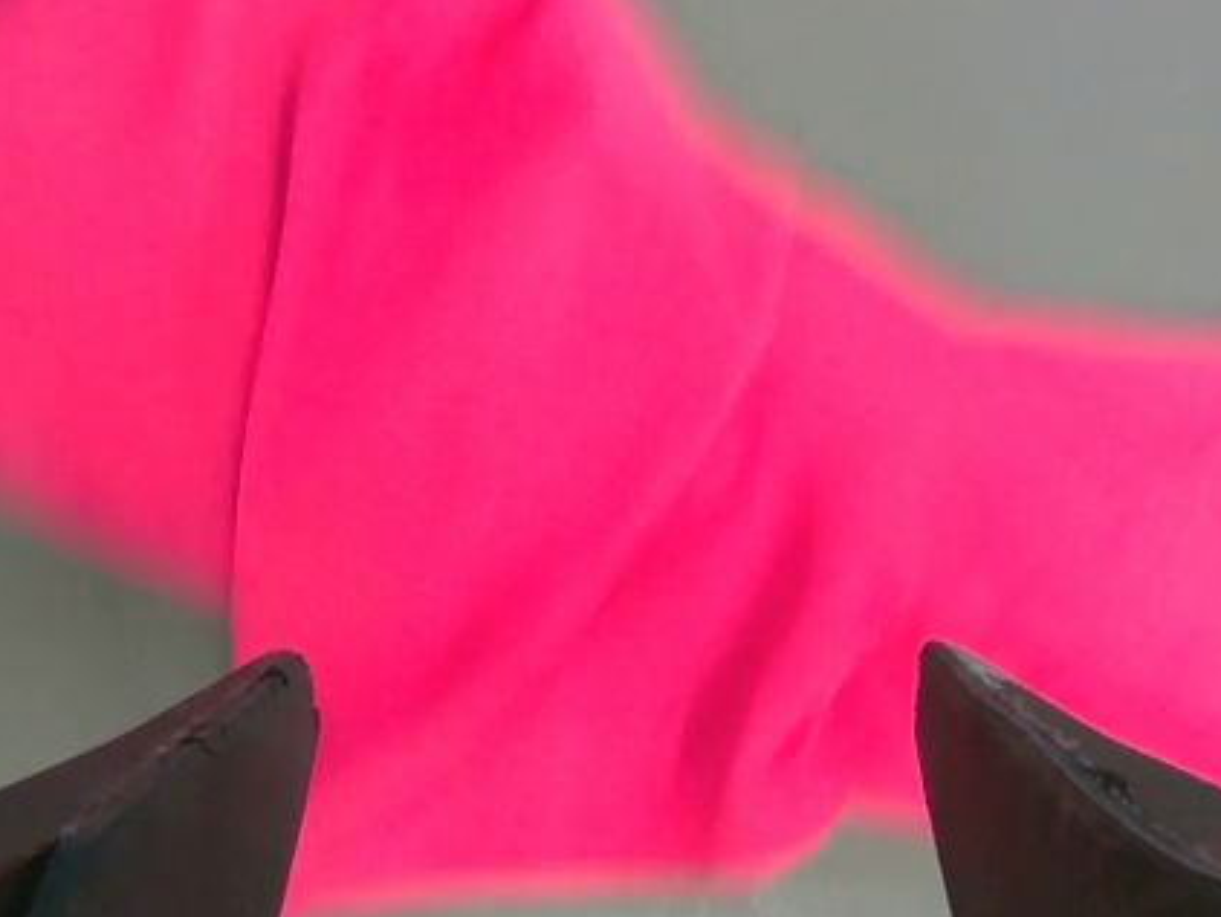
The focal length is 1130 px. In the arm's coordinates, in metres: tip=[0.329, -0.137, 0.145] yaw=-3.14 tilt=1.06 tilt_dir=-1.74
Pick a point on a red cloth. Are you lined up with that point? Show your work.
Red cloth: at (533, 412)
Where the gripper would land, going straight down: (460, 690)
Gap right in the image ≈ 0.017 m
Gap up in the image ≈ 0.068 m
Image right, in the arm's axes = (cos(yaw), sin(yaw)) = (cos(-3.14), sin(-3.14)) = (-1.000, -0.002)
Image up, in the arm's axes = (-sin(yaw), cos(yaw)) = (0.002, -1.000)
Move = gap right × image right + gap up × image up = 0.017 × (-1.000, -0.002) + 0.068 × (0.002, -1.000) = (-0.017, -0.068) m
Goal = tip + move = (0.329, -0.137) + (-0.017, -0.068) = (0.312, -0.205) m
Length of the move = √((-0.017)² + (-0.068)²) = 0.070 m
Lined up (within 0.02 m)? 0.070 ≥ 0.02, so no
